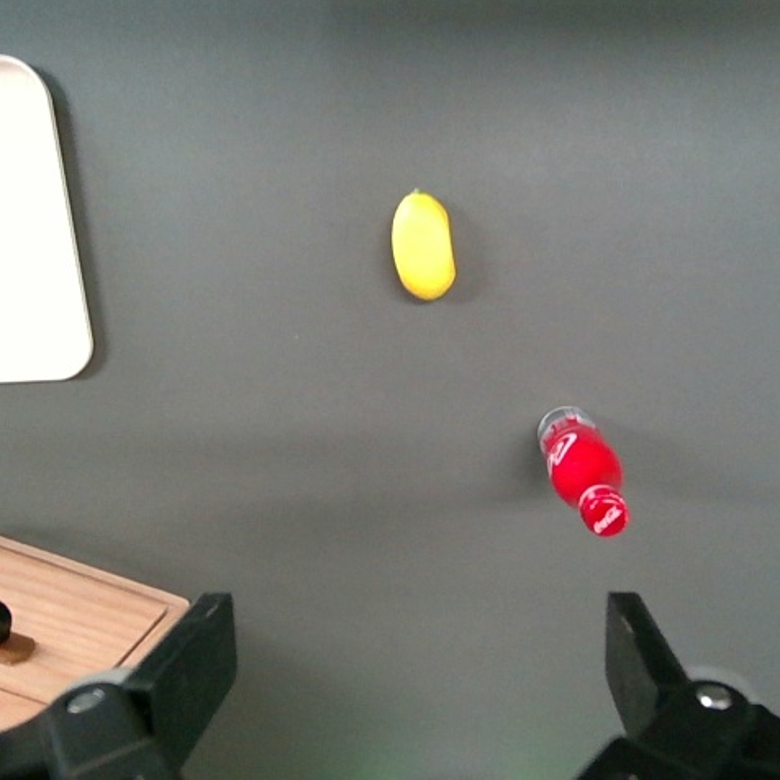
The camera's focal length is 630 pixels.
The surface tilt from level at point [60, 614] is 85 deg.
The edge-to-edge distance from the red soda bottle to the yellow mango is 138mm.
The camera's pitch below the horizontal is 76 deg.
